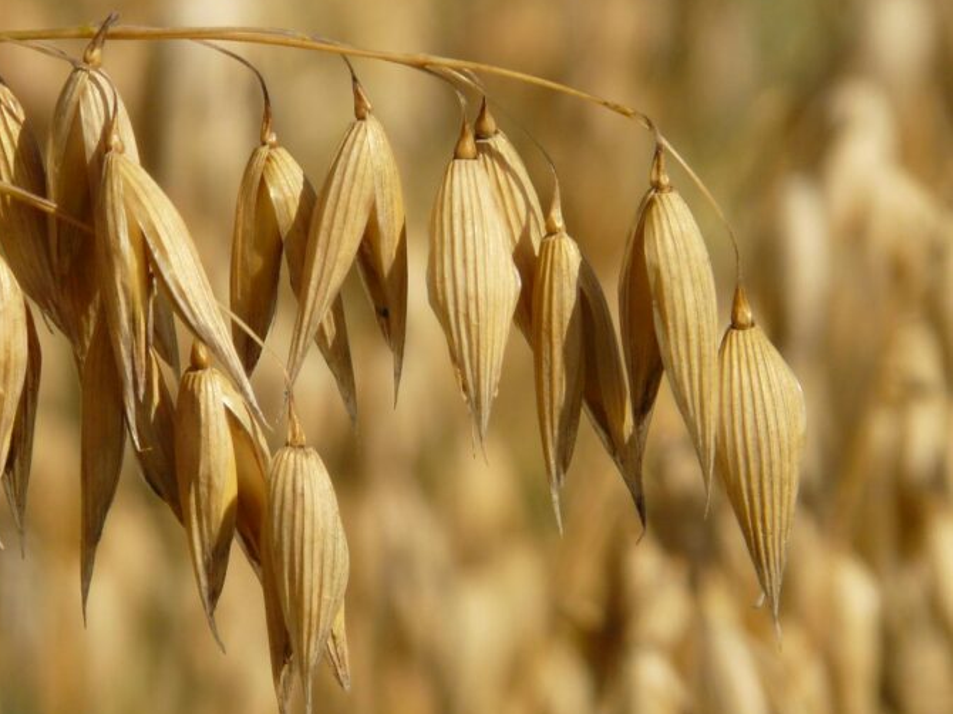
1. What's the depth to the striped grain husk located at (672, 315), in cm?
15.4 cm
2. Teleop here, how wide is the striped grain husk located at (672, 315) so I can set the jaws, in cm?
0.6 cm
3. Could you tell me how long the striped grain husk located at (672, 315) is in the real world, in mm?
23 mm
